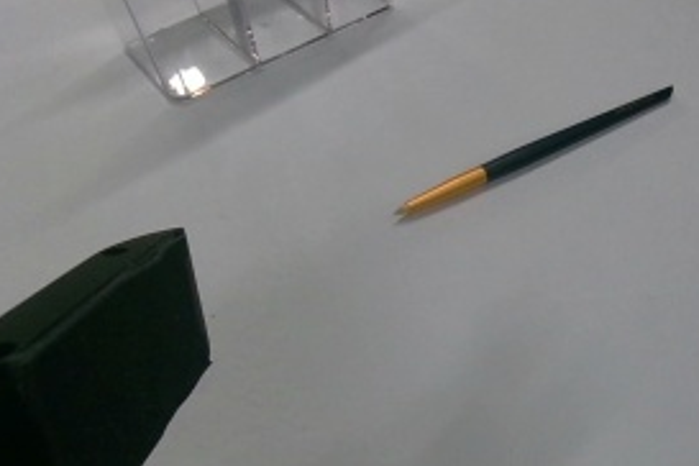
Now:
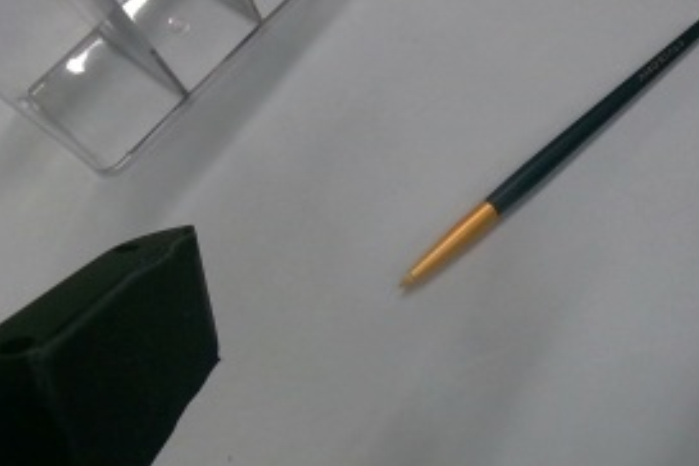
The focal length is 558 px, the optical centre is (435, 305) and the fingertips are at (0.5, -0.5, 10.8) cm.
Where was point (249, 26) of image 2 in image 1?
[319, 33]
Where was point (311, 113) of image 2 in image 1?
[352, 94]
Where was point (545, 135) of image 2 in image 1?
[536, 138]
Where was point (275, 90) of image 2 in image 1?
[327, 75]
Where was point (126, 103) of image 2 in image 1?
[210, 61]
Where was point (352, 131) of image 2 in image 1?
[381, 110]
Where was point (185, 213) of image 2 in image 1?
[230, 142]
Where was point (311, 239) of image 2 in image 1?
[330, 173]
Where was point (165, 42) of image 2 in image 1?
[255, 28]
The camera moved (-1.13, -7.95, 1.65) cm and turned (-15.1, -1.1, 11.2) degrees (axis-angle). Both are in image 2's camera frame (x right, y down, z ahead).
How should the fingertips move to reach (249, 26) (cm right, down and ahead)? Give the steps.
Same point in image 1: (319, 33)
Lens distortion: small
Without the rotation = (319, 33) rotated by (15.1, 1.1, -11.2) degrees = (234, -144)
Shift in y = -144 - 26 = -170 px
Pixels from centre = -144 - 305 = -449 px
Depth = (focal length * move down - pixels from centre * move ahead) / shift = (558 * (-7.95) - (-449) * 1.65) / (-170) = (-4436.1 - (-740.85)) / (-170) = -3695.25 / (-170) = 21.7 cm
Right of the camera = (x - centre x) * depth / focal length = (249 - 435) * 21.7 / 558 = -7.2 cm
Down from the camera = (y - centre y) * depth / focal length = (26 - 305) * 21.7 / 558 = -10.8 cm
Offset = (right, down, depth) - fingertips = (-7.2, -10.8, 21.7) - (0.5, -0.5, 10.8) = (-7.7, -10.3, 10.9) cm
If I closed now, would that point be between the fingertips? no
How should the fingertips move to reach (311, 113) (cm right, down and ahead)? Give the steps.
Same point in image 1: (352, 94)
Lens distortion: small
Without the rotation = (352, 94) rotated by (15.1, 1.1, -11.2) degrees = (291, -72)
Shift in y = -72 - 113 = -185 px
Pixels from centre = -72 - 305 = -377 px
Depth = (focal length * move down - pixels from centre * move ahead) / shift = (558 * (-7.95) - (-377) * 1.65) / (-185) = (-4436.1 - (-622.05)) / (-185) = -3814.05 / (-185) = 20.6 cm
Right of the camera = (x - centre x) * depth / focal length = (311 - 435) * 20.6 / 558 = -4.6 cm
Down from the camera = (y - centre y) * depth / focal length = (113 - 305) * 20.6 / 558 = -7.1 cm
Offset = (right, down, depth) - fingertips = (-4.6, -7.1, 20.6) - (0.5, -0.5, 10.8) = (-5.1, -6.6, 9.8) cm
If I closed now, would that point be between the fingertips? no
